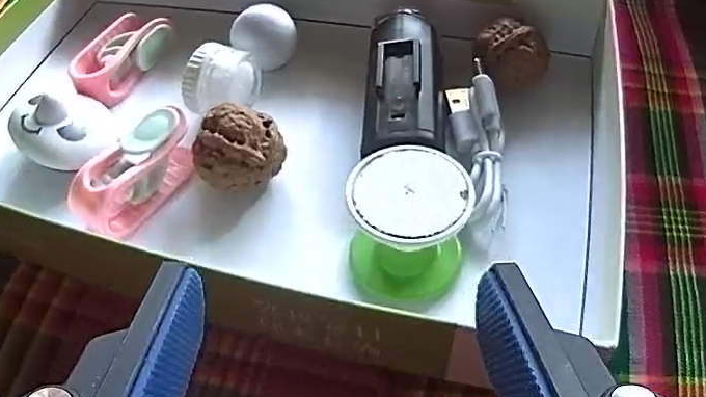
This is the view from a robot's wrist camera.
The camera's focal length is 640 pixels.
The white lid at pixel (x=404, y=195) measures 3 centimetres across.
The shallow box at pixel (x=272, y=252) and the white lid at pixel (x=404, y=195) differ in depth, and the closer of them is the white lid.
